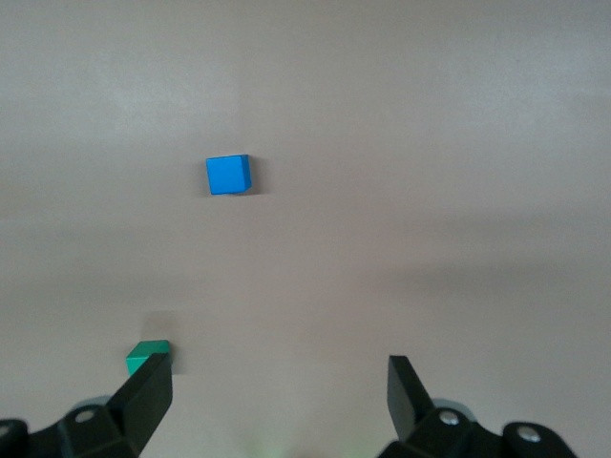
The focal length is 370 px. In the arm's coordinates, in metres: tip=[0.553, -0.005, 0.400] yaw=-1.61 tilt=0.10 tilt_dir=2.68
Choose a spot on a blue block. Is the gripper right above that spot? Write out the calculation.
Blue block: at (230, 171)
Spot straight below the gripper: (308, 215)
Offset right in the picture ≈ -0.102 m
Offset up in the picture ≈ 0.070 m
Picture right, in the arm's axes = (cos(yaw), sin(yaw)) = (cos(-1.61), sin(-1.61)) = (-0.039, -0.999)
Picture up, in the arm's axes = (-sin(yaw), cos(yaw)) = (0.999, -0.039)
Move = offset right · picture right + offset up · picture up = -0.102 · (-0.039, -0.999) + 0.070 · (0.999, -0.039) = (0.074, 0.099) m
Target = tip + move = (0.553, -0.005) + (0.074, 0.099) = (0.627, 0.094) m
Distance to move = √(0.074² + 0.099²) = 0.124 m
Lined up (within 0.02 m)? 0.124 ≥ 0.02, so no
